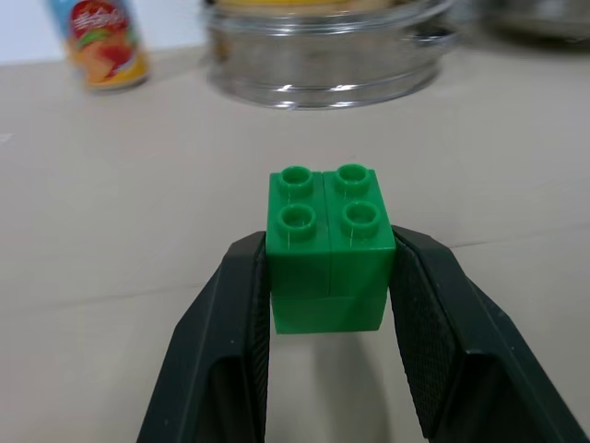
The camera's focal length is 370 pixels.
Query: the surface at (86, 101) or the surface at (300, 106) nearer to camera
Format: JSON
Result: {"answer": "surface at (300, 106)"}
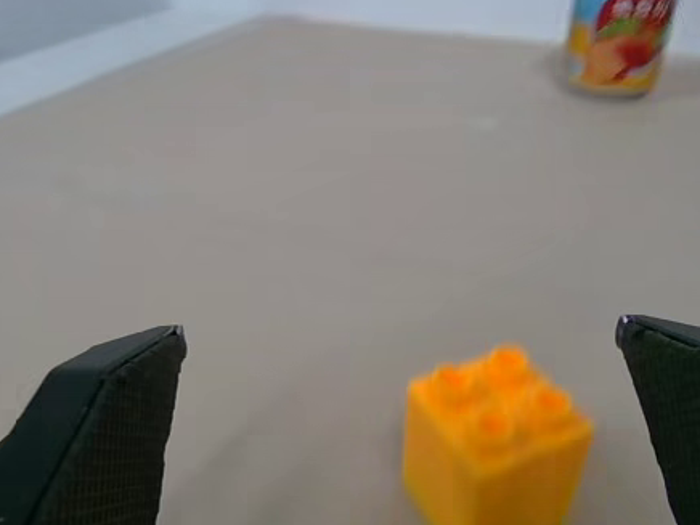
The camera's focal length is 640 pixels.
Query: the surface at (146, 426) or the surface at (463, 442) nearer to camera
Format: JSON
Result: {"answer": "surface at (146, 426)"}
